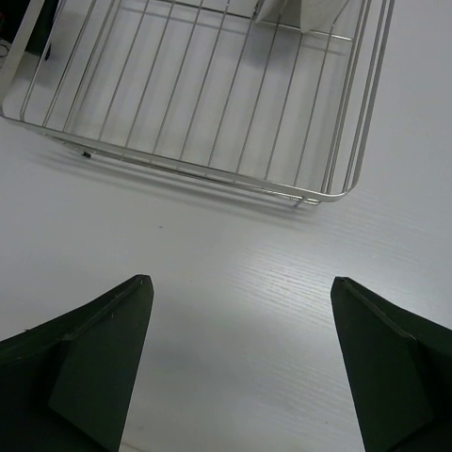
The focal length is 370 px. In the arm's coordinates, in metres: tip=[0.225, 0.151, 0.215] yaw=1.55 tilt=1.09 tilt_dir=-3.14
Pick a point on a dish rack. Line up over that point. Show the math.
Dish rack: pixel (193, 89)
Going straight down, the gripper lands at: (251, 305)
Offset right in the image ≈ -0.062 m
Offset up in the image ≈ 0.241 m
Image right, in the arm's axes = (cos(yaw), sin(yaw)) = (cos(1.55), sin(1.55)) = (0.021, 1.000)
Image up, in the arm's axes = (-sin(yaw), cos(yaw)) = (-1.000, 0.021)
Move = offset right × image right + offset up × image up = -0.062 × (0.021, 1.000) + 0.241 × (-1.000, 0.021) = (-0.242, -0.057) m
Goal = tip + move = (0.225, 0.151) + (-0.242, -0.057) = (-0.017, 0.094) m
Length of the move = √((-0.242)² + (-0.057)²) = 0.249 m
Lined up already (within 0.02 m)? 0.249 ≥ 0.02, so no
